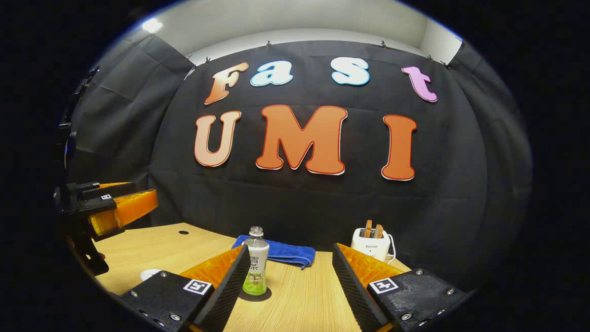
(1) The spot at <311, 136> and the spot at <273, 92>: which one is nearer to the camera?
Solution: That would be the spot at <311, 136>.
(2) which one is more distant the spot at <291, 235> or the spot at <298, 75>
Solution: The spot at <298, 75> is further.
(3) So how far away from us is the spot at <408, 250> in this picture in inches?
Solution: Estimated at 17 inches.
